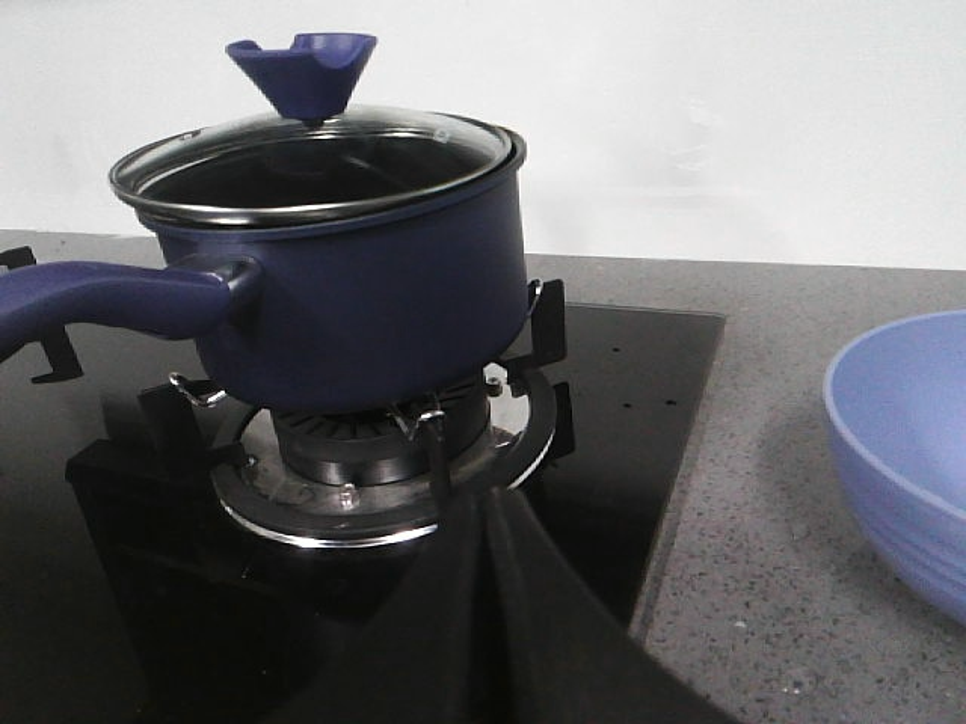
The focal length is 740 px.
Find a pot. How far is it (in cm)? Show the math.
Position in the image: (343, 275)
Edge pixels: (264, 52), (264, 406)
Size in the image = 406 − 52 = 354 px
Physical size ≈ 13.9 cm
Distance from the camera = focal length × physical size / size in the image = 740 × 13.9 / 354 = 29.1 cm
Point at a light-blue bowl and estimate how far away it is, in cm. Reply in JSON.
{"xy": [897, 380], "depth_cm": 30.1}
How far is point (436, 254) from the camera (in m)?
0.28
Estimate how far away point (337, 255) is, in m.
0.27
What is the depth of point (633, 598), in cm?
27.7
